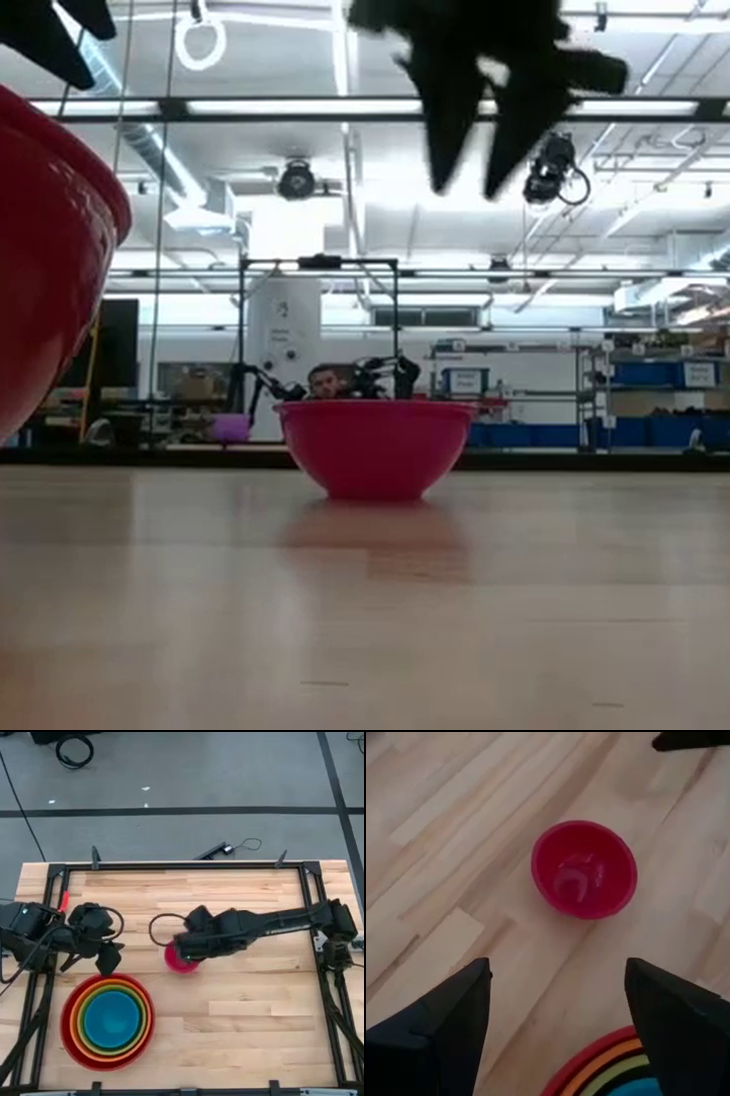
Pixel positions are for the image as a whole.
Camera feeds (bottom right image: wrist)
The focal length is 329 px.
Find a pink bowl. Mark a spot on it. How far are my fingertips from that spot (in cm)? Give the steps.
Where the fingertips would meet: pixel (563, 974), depth ≈ 11.0 cm
Pink bowl: pixel (583, 868), depth ≈ 39.3 cm
Ahead = object depth − fingertip depth = 39.3 − 11.0 = 28.3 cm
Right of the fingertips ≈ 5.0 cm
Down from the fingertips ≈ -7.7 cm
Distance = √(ahead² + right² + down²) = √(28.3² + 5.0² + (-7.7)²) = 29.8 cm
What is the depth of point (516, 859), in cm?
40.0
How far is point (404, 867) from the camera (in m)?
0.376
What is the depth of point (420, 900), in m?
0.367
